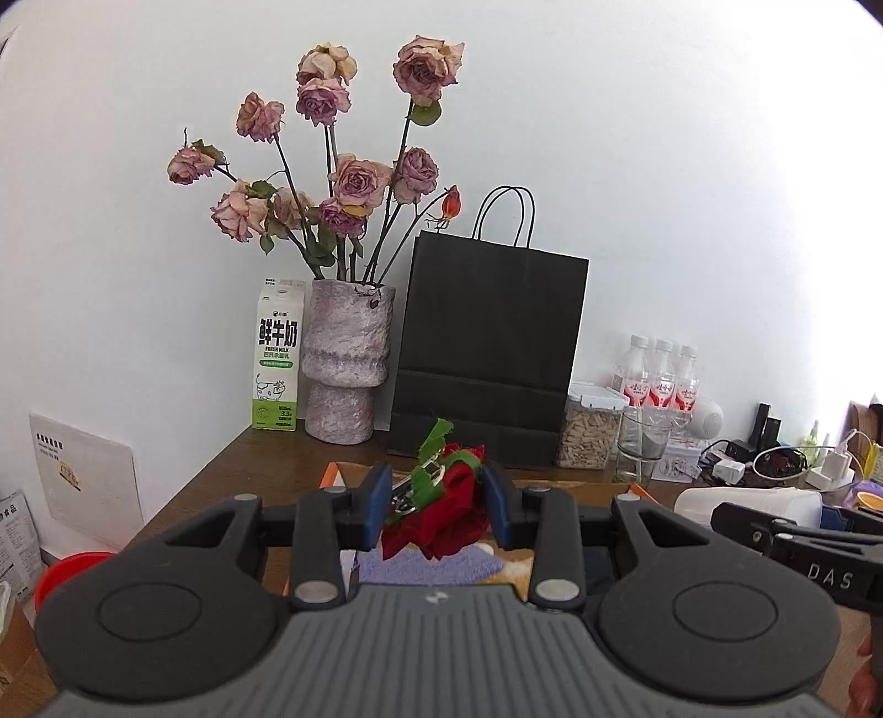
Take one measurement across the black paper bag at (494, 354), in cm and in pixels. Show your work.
Actual span ≈ 25.5 cm
Endpoints: (400, 340), (573, 367)
Span in pixels = √((573 − 400)² + (367 − 340)²) = 175 px
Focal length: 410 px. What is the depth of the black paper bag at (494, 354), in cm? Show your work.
Depth = focal length × actual span ÷ span in pixels = 410 × 25.5 ÷ 175 = 59.7 cm
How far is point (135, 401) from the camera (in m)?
0.698
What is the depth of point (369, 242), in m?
0.611
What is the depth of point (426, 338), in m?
0.585
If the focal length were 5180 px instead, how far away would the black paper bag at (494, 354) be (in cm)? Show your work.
Depth = focal length × actual span ÷ span in pixels = 5180 × 25.5 ÷ 175 = 754.8 cm
